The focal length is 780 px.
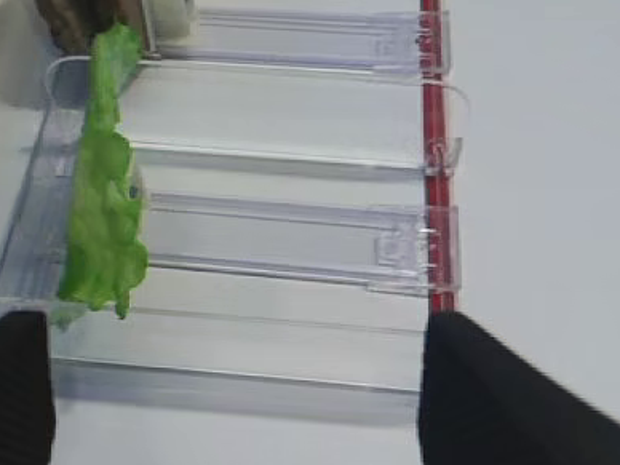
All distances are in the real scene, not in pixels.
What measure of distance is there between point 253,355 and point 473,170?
131mm

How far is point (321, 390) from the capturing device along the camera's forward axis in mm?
303

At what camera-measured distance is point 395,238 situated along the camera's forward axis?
1.102 ft

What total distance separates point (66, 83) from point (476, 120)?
0.20 meters

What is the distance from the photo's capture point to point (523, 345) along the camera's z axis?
0.31 meters

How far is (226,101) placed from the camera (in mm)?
370

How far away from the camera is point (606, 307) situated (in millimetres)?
324

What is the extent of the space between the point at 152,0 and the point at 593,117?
0.21m

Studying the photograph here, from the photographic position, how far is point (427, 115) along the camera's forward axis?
1.215ft

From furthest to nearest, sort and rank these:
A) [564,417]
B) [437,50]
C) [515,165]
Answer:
[437,50], [515,165], [564,417]

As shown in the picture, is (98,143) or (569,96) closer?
(98,143)

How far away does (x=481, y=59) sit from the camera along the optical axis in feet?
1.28

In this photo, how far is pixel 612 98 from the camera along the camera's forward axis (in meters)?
0.38

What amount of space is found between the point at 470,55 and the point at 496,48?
1.4 centimetres

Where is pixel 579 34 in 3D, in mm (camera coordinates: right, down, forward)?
(134, -99, 401)

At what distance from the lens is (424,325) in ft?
1.04

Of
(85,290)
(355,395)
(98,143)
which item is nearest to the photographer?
(98,143)

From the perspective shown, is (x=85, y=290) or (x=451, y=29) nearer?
(x=85, y=290)

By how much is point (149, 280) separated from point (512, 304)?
0.15m

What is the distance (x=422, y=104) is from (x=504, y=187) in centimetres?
5.6

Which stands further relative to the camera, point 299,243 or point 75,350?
point 299,243

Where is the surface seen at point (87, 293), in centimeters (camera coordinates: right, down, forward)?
(-7.8, 2.1, 27.0)

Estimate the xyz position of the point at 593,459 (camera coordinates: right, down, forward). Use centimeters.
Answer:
(2.7, 2.2, 8.0)
